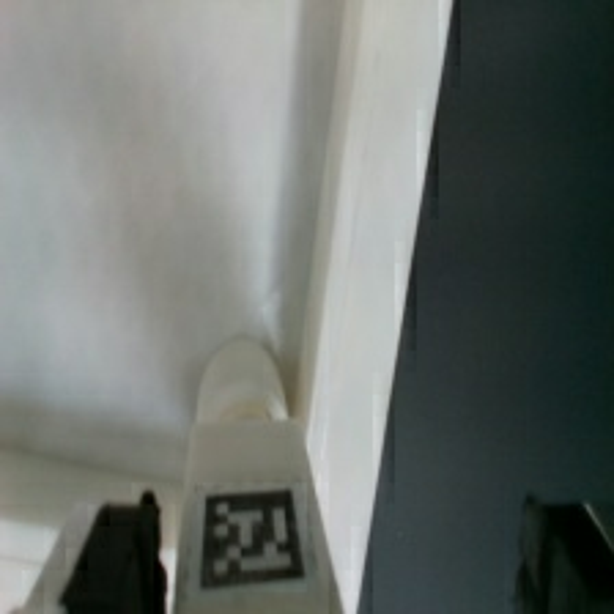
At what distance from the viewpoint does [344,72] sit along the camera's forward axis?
14.3 centimetres

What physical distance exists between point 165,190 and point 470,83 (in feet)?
0.375

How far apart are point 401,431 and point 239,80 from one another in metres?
0.101

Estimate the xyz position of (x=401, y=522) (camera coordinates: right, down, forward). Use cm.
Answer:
(3.9, 5.3, 18.6)

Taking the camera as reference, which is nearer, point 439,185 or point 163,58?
point 163,58

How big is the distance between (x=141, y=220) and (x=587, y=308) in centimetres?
18.4

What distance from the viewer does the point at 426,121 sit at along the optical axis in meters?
0.135

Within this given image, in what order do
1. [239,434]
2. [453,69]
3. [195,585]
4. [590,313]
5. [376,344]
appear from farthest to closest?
1. [590,313]
2. [453,69]
3. [376,344]
4. [239,434]
5. [195,585]

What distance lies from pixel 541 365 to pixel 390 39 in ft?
0.373

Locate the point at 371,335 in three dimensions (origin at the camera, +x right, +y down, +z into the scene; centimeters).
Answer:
(2.0, 0.6, 14.1)

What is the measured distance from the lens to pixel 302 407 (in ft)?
0.496

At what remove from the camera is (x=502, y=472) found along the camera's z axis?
193 millimetres

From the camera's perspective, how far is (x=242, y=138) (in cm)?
15.1

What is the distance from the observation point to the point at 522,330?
0.185m

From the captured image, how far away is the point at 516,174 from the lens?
0.572ft

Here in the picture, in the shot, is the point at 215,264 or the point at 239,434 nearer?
the point at 239,434

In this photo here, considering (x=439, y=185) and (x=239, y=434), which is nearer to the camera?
(x=239, y=434)

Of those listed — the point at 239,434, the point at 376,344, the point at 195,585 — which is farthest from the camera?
the point at 376,344

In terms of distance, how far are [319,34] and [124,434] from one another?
106 millimetres

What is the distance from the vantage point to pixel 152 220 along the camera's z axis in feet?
0.488

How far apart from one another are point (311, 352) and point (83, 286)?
7.8 cm

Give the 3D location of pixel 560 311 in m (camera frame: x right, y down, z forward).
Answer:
(0.107, 0.002, 0.187)

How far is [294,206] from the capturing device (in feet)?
0.516
